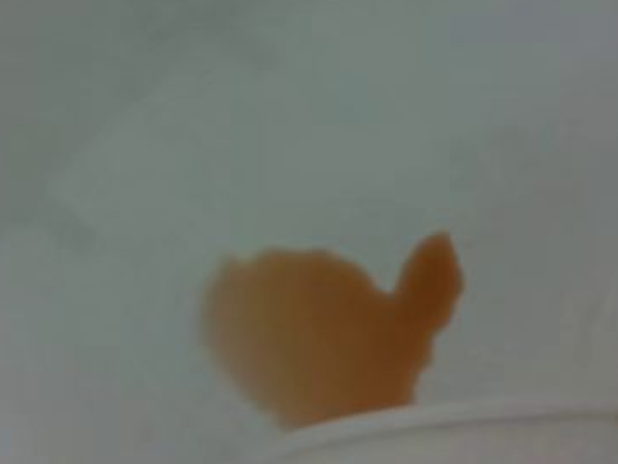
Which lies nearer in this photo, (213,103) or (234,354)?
(234,354)

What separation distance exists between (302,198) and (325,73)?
0.041m

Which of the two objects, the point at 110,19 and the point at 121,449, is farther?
the point at 110,19

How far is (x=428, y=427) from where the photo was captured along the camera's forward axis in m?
0.239

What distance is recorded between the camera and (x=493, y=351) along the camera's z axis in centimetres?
25.2

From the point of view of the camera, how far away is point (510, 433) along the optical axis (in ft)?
0.781

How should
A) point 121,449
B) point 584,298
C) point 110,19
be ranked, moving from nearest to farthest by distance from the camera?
point 121,449 < point 584,298 < point 110,19

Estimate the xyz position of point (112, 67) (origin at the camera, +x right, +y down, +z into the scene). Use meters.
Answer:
(-0.054, -0.045, 0.284)

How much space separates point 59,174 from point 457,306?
0.350 ft

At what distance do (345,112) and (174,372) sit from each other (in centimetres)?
8.7

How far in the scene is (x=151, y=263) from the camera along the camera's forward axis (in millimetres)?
256

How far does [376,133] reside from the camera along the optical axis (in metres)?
0.280

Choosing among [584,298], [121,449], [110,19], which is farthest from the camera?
[110,19]

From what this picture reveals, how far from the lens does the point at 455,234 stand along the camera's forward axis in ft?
0.875

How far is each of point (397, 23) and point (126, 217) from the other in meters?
0.098

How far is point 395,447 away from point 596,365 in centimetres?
5.4

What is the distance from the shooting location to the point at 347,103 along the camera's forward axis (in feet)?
0.931

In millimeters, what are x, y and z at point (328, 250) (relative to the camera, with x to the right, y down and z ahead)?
(5, 5, 262)

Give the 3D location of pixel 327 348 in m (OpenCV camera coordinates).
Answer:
(0.004, 0.028, 0.249)

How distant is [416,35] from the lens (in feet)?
0.973

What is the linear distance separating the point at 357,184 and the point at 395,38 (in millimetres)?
50

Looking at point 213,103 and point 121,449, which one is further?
point 213,103

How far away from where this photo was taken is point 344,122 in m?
0.281
